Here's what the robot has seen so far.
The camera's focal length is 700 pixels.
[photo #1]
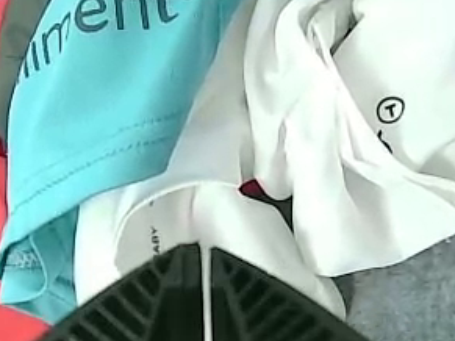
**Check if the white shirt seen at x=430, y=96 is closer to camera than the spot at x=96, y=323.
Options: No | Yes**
No

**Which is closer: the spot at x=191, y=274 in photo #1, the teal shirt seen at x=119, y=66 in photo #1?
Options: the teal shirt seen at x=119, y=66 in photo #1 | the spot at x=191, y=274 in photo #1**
the spot at x=191, y=274 in photo #1

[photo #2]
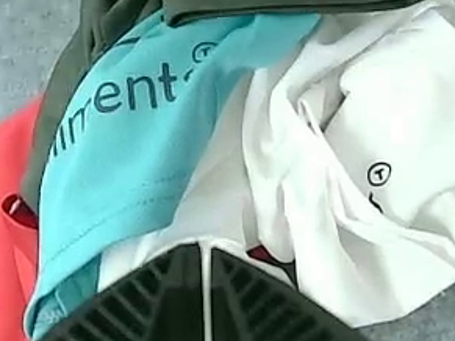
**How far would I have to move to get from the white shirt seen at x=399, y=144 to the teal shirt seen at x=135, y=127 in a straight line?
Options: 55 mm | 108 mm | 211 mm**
108 mm

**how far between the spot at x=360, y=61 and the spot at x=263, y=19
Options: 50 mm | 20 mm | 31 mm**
50 mm

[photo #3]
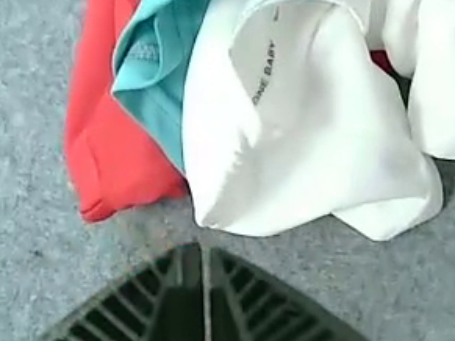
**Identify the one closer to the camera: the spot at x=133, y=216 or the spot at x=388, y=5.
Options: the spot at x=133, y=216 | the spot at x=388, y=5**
the spot at x=388, y=5

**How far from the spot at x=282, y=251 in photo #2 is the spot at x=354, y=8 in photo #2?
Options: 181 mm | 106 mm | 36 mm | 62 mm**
106 mm

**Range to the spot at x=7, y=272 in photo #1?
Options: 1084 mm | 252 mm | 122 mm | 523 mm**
252 mm

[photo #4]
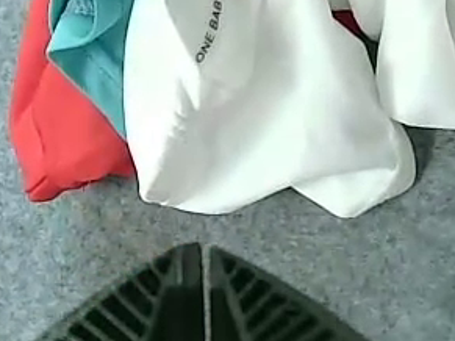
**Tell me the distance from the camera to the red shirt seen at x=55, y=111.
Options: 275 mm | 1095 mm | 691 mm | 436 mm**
275 mm

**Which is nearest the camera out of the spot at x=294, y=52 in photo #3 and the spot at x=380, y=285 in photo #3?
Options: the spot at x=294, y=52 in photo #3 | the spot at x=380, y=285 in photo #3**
the spot at x=294, y=52 in photo #3

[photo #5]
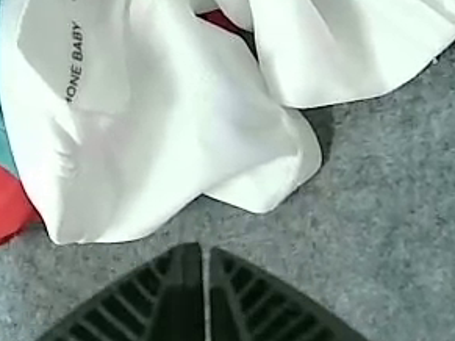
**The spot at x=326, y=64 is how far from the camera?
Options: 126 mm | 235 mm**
235 mm

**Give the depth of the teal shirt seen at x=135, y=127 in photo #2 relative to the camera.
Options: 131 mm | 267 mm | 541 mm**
267 mm

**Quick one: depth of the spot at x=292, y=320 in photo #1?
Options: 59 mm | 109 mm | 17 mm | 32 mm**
109 mm

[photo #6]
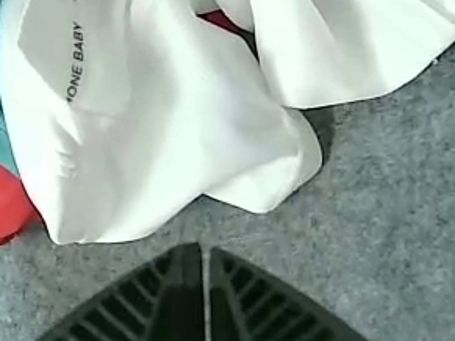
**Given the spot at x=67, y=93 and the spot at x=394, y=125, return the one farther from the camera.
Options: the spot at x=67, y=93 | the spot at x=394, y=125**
the spot at x=394, y=125

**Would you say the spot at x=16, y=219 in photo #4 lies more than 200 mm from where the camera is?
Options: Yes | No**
Yes

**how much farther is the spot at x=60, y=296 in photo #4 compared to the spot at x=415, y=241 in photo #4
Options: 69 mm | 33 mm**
69 mm

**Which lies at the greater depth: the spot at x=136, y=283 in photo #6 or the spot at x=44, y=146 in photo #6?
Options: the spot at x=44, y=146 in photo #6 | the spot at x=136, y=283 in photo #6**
the spot at x=44, y=146 in photo #6

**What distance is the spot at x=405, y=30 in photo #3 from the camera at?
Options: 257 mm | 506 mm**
257 mm

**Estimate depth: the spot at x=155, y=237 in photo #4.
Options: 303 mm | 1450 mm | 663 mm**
303 mm

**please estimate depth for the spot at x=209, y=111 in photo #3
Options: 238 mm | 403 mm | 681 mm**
238 mm

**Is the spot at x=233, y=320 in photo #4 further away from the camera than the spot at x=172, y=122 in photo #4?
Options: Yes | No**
No

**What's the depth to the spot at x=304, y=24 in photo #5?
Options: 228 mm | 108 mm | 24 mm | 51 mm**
228 mm

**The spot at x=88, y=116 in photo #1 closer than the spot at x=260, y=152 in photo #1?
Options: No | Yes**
Yes

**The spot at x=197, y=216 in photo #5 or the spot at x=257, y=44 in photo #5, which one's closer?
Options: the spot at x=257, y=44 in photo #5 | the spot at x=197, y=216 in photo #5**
the spot at x=257, y=44 in photo #5

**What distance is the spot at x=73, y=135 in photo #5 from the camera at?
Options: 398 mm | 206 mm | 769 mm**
206 mm

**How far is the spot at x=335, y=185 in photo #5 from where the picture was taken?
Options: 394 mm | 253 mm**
253 mm

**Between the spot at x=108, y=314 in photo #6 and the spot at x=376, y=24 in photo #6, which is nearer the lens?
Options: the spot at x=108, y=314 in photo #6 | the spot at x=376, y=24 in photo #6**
the spot at x=108, y=314 in photo #6

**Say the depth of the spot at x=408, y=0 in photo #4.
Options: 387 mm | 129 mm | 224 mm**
224 mm

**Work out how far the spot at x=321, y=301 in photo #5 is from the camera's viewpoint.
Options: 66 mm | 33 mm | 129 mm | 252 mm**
252 mm

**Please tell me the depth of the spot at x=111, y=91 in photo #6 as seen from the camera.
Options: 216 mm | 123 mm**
216 mm

